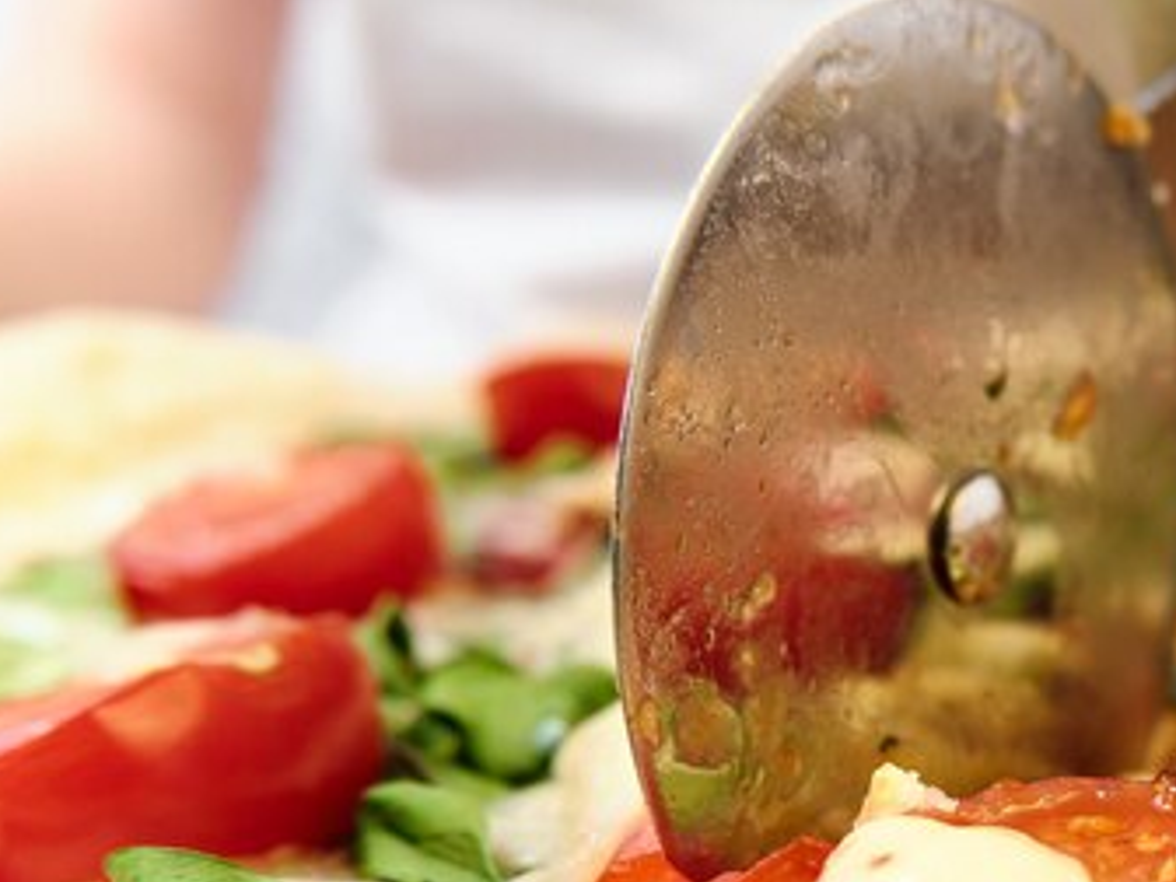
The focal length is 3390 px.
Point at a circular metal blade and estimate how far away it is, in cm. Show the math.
Location: (904, 439)
Endpoints: (827, 831), (988, 5)
Apparent span = √((988 − 827)² + (831 − 5)²) = 842 px
Real span ≈ 6.0 cm
Depth = focal length × real span / apparent span = 3390 × 6.0 / 842 = 24.2 cm
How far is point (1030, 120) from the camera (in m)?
0.255
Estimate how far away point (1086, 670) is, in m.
0.264
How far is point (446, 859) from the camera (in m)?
0.253
